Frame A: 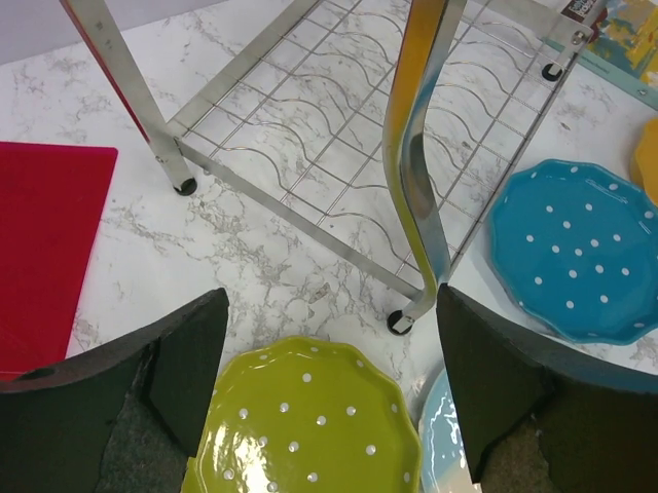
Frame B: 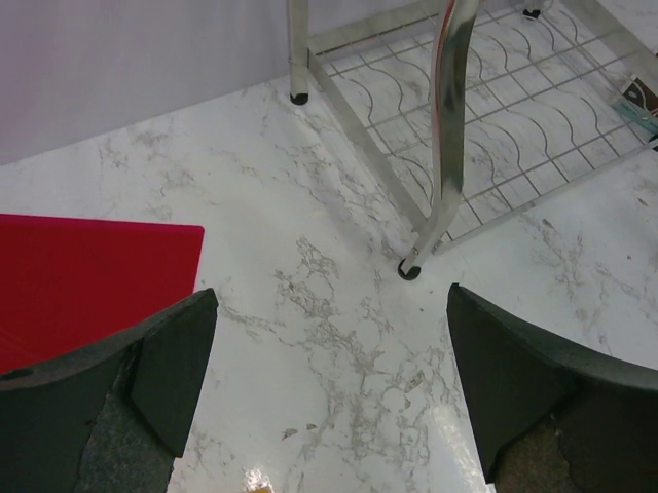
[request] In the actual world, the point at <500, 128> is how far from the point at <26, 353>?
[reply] Straight line: 0.573 meters.
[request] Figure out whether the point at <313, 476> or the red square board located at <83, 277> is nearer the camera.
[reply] The point at <313, 476> is nearer.
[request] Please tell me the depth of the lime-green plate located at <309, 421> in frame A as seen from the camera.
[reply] The depth is 0.339 meters.
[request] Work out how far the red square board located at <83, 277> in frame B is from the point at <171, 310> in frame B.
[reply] Estimated: 0.355 meters.
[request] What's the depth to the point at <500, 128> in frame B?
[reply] Approximately 0.506 meters.
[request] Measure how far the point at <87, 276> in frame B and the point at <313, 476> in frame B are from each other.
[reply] Close to 0.295 meters.
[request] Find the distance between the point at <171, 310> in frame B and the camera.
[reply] Its depth is about 0.116 meters.
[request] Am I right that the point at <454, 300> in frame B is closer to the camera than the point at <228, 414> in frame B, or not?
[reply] yep
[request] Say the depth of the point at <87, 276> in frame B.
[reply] The camera is 0.405 meters from the point at <87, 276> in frame B.
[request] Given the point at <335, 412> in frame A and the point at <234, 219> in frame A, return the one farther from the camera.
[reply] The point at <234, 219> in frame A sits farther back.
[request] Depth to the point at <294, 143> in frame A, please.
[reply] Close to 0.445 meters.
